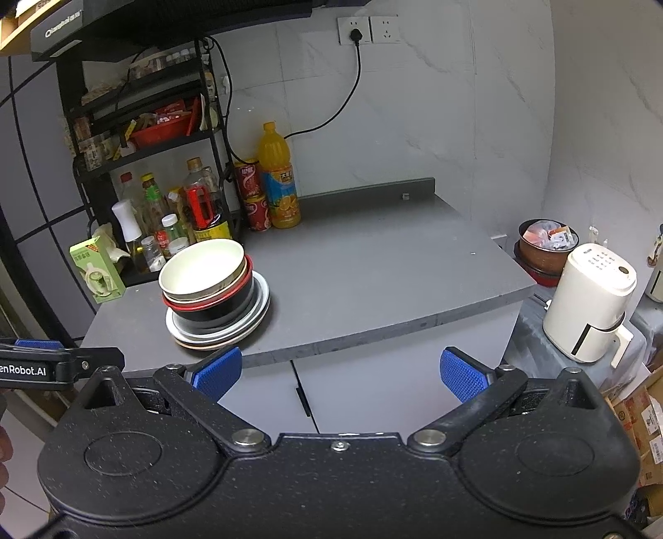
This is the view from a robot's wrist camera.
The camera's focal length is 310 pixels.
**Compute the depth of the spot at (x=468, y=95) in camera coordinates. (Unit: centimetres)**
77.1cm

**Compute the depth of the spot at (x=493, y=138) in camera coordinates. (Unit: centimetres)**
86.5cm

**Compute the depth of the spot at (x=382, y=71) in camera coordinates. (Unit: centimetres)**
69.8cm

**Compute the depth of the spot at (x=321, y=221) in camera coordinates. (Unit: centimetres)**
81.8cm

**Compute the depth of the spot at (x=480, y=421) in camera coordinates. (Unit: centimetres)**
6.0cm

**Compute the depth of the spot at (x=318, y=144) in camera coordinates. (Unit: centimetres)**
78.9cm

